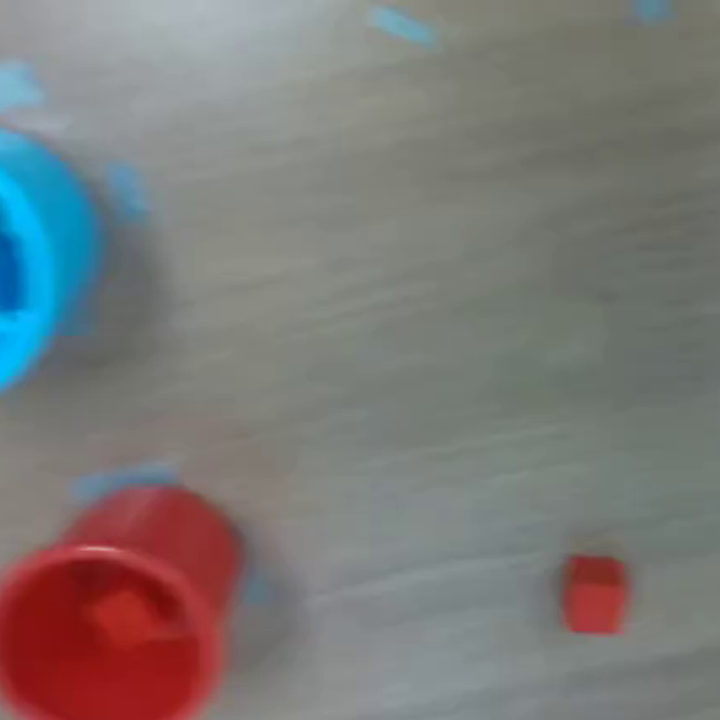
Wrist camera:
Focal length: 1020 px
| breadth of the red cube at (596, 591) | 3 centimeters |
| the blue cup compared to the red cube at (596, 591), nearer | the blue cup |
| d(the blue cup at (26, 219), the red cube at (596, 591)) | 27 centimeters |
